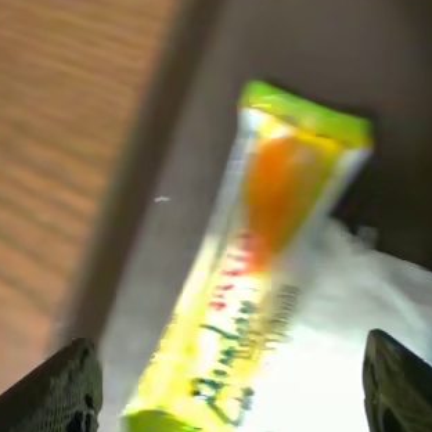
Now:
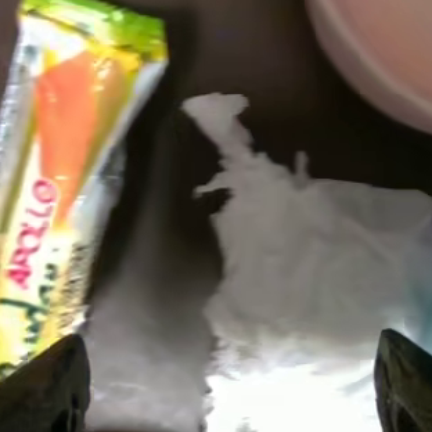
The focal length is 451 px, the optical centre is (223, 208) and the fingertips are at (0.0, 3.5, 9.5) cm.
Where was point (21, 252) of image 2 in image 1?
[219, 288]
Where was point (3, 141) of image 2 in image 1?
[224, 202]
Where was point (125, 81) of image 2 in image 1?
[328, 161]
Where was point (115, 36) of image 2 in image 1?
[321, 128]
